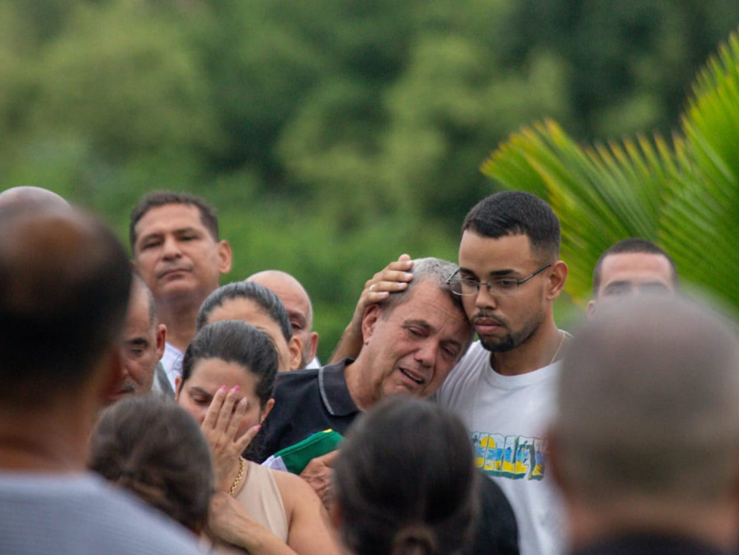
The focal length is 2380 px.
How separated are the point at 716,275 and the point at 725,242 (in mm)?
193

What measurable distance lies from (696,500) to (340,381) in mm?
5530

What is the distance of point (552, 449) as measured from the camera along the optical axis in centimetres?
335

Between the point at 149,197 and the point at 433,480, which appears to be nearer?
the point at 433,480

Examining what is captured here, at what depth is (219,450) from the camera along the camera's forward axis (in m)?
7.04

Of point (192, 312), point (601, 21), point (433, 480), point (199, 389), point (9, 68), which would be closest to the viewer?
point (433, 480)

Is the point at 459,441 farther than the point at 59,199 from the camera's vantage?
No

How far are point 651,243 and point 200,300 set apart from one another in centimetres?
227

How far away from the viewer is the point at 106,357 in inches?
141

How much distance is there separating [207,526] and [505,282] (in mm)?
1834

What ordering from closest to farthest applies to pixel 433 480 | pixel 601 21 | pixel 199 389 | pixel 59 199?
pixel 433 480
pixel 59 199
pixel 199 389
pixel 601 21

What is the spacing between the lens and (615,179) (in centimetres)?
1301

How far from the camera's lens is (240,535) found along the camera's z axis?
6678 millimetres

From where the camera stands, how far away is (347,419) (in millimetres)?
8401

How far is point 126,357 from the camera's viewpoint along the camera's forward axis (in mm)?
8623

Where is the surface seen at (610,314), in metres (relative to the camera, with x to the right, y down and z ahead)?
(0.33, 0.05, 3.30)

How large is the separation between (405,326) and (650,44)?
5506 centimetres

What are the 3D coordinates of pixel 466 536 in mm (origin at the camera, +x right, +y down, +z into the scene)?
(194, 519, 4780)

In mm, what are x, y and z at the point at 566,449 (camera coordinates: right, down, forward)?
(266, 233, 3210)

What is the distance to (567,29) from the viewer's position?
67.4 m

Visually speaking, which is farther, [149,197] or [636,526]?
[149,197]

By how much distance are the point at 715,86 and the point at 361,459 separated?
7.68 metres

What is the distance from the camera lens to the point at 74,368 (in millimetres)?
3483
